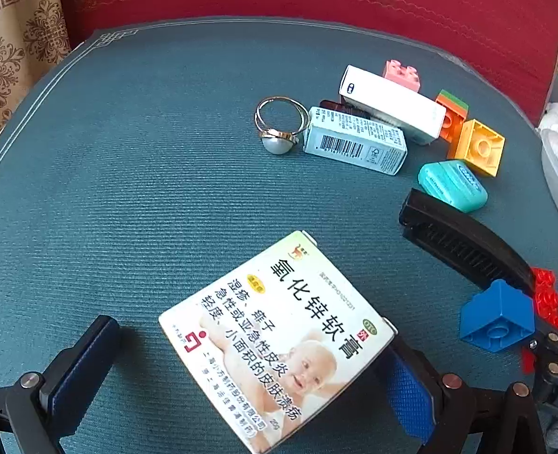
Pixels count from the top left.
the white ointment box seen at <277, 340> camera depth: 71 mm
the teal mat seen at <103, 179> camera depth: 152 mm
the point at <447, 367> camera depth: 111 mm
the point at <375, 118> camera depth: 192 mm
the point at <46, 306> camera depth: 101 mm
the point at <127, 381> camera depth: 92 mm
